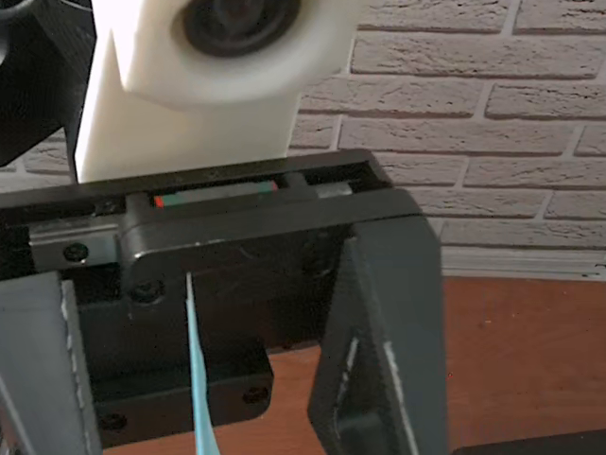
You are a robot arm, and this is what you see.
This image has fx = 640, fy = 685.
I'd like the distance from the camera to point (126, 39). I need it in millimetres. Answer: 87 mm
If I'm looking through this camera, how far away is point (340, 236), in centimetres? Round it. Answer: 16 cm
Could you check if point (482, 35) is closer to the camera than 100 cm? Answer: yes
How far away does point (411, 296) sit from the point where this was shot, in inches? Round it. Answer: 6 in
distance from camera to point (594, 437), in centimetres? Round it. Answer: 57 cm
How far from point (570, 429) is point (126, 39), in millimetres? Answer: 671 mm
